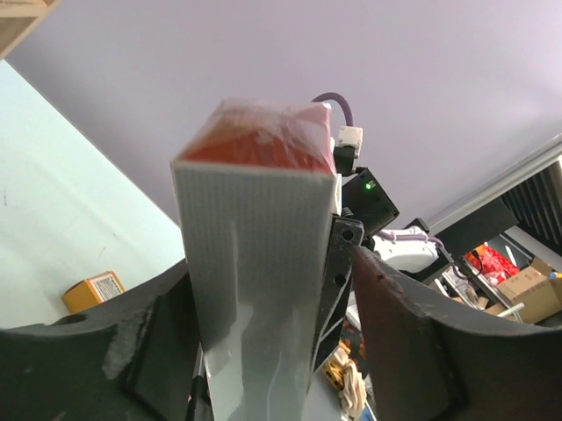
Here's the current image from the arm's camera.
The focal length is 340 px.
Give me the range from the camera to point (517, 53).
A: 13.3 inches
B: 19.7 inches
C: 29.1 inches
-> C
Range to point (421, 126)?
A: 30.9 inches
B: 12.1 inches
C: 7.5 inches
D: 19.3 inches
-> A
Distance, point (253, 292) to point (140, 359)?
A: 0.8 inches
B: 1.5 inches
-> B
